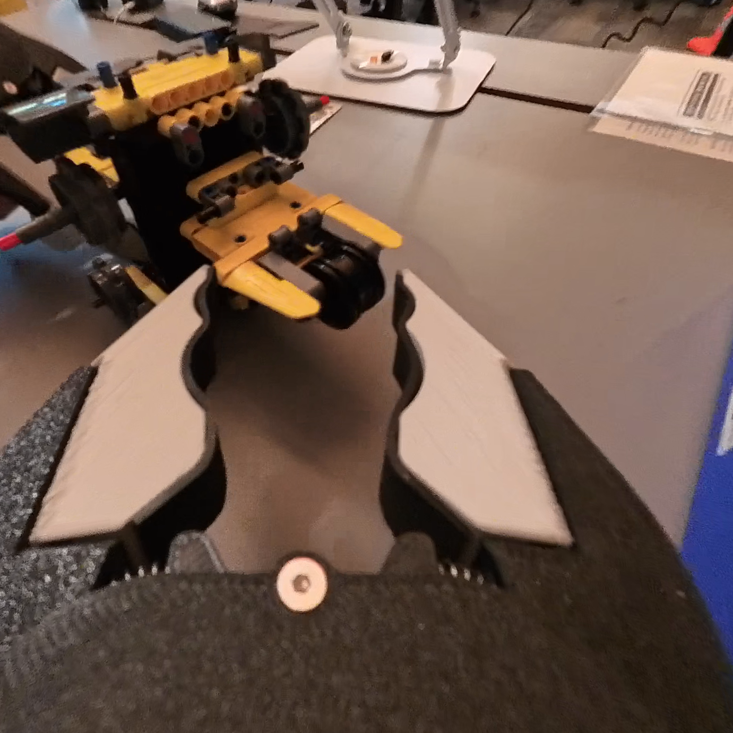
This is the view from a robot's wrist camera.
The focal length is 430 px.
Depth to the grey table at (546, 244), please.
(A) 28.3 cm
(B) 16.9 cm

A

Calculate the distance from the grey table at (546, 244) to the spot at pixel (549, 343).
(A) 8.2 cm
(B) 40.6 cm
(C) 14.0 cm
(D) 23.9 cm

A

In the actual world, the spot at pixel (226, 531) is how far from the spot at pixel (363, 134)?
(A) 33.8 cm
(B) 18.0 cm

A

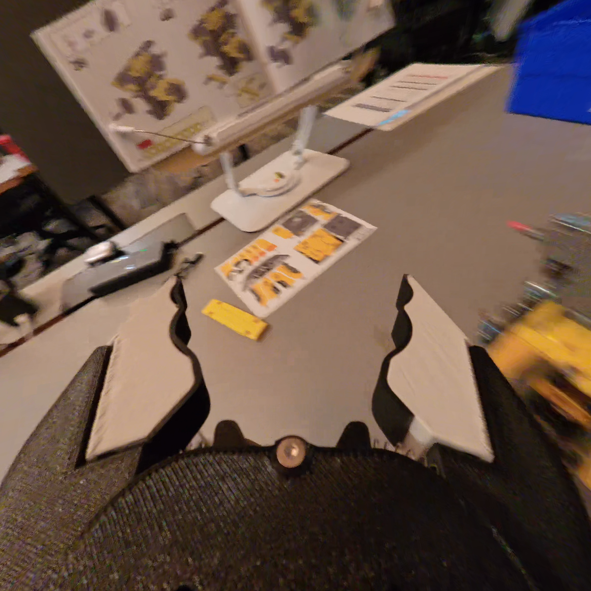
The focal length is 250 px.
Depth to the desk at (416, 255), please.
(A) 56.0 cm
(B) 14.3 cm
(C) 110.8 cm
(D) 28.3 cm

D

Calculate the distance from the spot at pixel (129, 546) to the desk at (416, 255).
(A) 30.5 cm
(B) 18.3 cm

A

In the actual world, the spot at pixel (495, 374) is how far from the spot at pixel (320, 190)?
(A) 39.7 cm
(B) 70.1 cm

A

